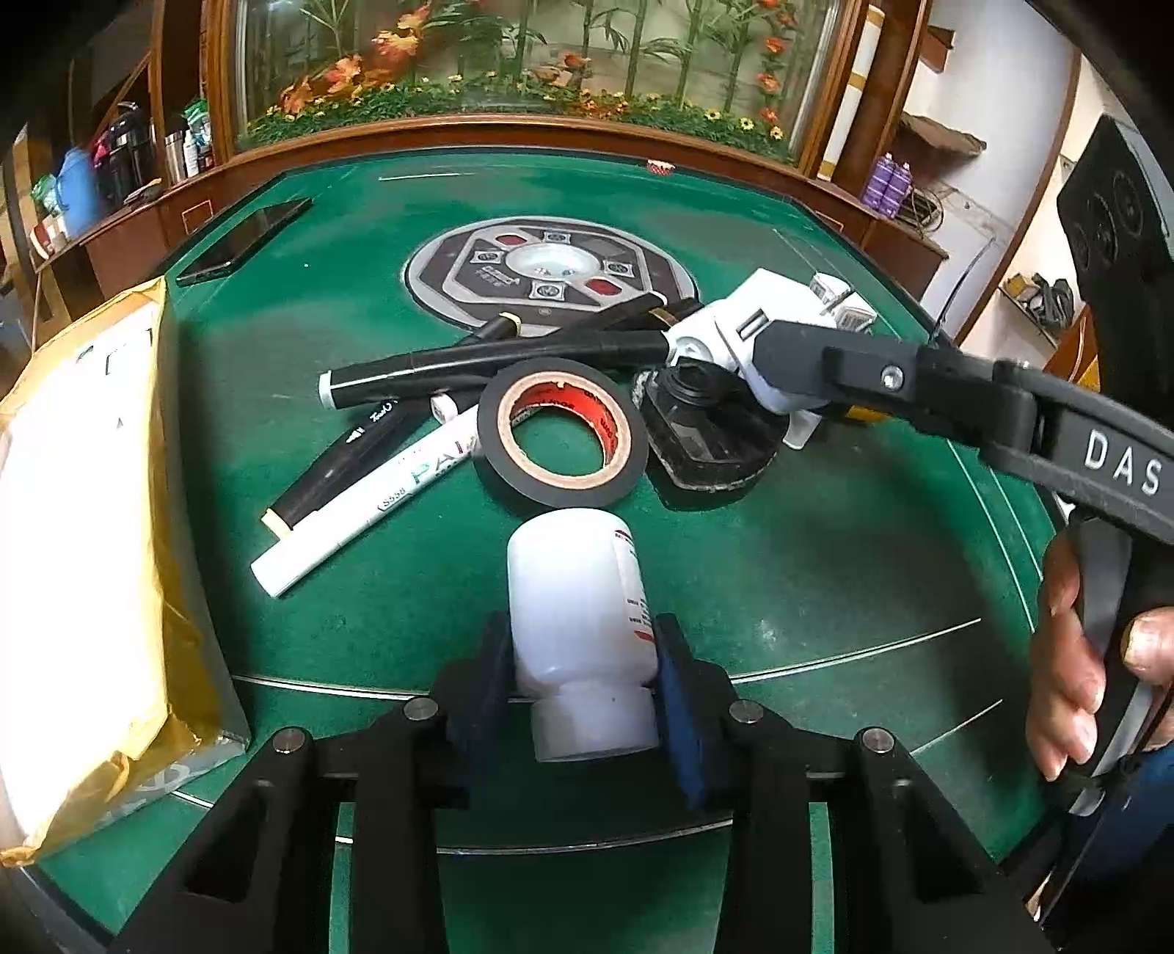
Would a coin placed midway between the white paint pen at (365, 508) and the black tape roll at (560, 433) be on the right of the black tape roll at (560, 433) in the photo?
no
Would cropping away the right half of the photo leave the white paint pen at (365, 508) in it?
yes
